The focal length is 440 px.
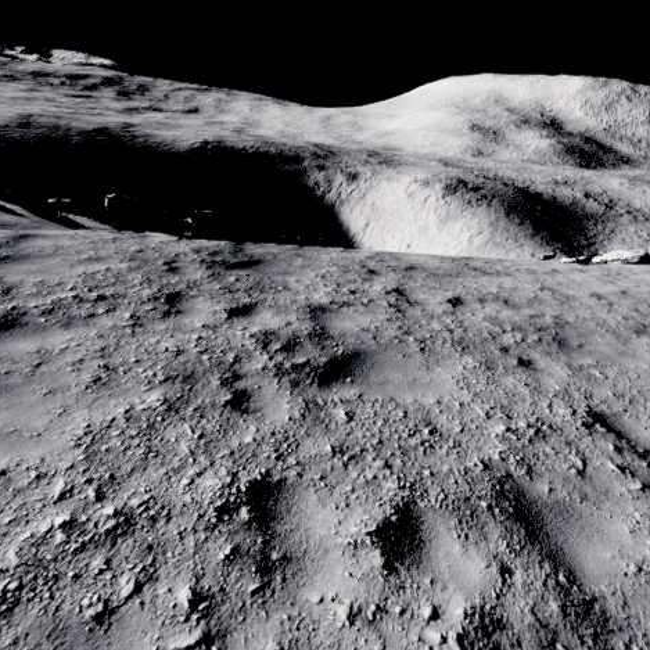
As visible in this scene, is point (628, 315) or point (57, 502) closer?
point (57, 502)

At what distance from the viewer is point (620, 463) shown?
4466mm

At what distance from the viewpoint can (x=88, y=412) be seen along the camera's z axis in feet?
12.8

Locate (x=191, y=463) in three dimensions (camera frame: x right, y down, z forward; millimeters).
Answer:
(-1094, 1141, 3523)

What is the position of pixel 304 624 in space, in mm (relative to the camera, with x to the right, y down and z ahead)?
(-125, 1757, 2488)

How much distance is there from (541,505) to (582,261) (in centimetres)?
1755

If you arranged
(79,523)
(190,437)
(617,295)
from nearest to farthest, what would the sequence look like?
(79,523)
(190,437)
(617,295)

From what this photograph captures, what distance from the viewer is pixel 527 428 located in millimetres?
4784

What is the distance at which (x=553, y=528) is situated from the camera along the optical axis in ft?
11.5

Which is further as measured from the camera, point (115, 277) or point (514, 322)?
point (514, 322)

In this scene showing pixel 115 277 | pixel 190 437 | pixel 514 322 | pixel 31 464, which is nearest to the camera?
pixel 31 464

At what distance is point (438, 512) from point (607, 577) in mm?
1214

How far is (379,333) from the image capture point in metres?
6.51

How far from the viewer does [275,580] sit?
271 centimetres

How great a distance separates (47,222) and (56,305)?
7948 millimetres

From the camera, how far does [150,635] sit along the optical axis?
229 centimetres

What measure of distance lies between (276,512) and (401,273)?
739 centimetres

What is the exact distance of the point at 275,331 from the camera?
19.8 ft

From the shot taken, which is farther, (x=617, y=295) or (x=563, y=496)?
(x=617, y=295)

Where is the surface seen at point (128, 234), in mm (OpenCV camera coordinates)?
(-4669, -2100, 10449)

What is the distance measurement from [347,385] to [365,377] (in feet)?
1.09

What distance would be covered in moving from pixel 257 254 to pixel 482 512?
23.8 feet

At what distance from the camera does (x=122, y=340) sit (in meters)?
5.18
